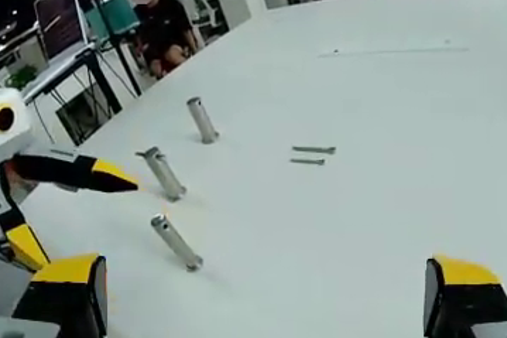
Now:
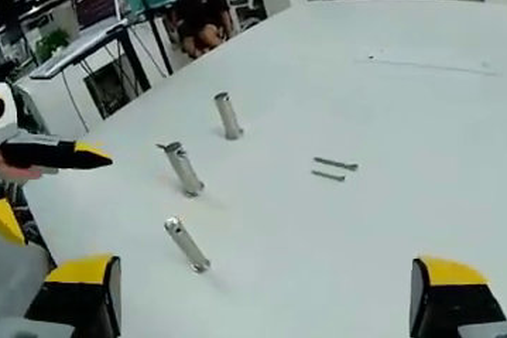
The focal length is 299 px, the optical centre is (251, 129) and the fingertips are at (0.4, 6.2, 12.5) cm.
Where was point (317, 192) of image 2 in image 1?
[297, 179]
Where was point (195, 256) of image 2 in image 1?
[186, 254]
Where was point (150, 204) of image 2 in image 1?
[134, 210]
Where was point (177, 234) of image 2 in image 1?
[164, 230]
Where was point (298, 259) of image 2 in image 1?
[289, 243]
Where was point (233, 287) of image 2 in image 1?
[226, 284]
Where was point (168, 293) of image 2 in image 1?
[161, 293]
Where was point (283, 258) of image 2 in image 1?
[273, 244]
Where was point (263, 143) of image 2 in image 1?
[240, 142]
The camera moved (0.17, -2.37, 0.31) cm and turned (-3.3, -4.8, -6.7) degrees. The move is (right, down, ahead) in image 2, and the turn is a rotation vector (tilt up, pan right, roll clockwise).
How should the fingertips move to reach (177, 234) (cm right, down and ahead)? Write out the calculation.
Same point in image 1: (164, 230)
Lens distortion: small
With the camera's turn undone = (164, 230) rotated by (3.3, 4.8, 6.7) degrees = (182, 200)
Shift in y = 200 − 234 = -34 px
Pixels from centre = 200 − 129 = 71 px
Depth = (focal length × move down − pixels from centre × move ahead) ÷ shift = (299 × (-2.37) − 71 × 0.31) ÷ (-34) = (-708.63 − 22.01) ÷ (-34) = -730.64 ÷ (-34) = 21.5 cm
Right of the camera ≈ -5.7 cm
Down from the camera ≈ 8.1 cm
Offset = (right, down, depth) − fingertips = (-5.7, 8.1, 21.5) − (0.4, 6.2, 12.5) = (-6.1, 1.9, 9.0) cm
If I closed now, would that point be between the fingertips? no
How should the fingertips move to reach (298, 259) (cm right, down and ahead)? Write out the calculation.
Same point in image 1: (289, 243)
Lens distortion: too large to triangulate
Estimated depth ≈ 23.0 cm
Right of the camera ≈ 4.0 cm
Down from the camera ≈ 10.8 cm
Offset = (right, down, depth) − fingertips = (4.0, 10.8, 23.0) − (0.4, 6.2, 12.5) = (3.6, 4.6, 10.5) cm
If I closed now, would that point be between the fingertips? no
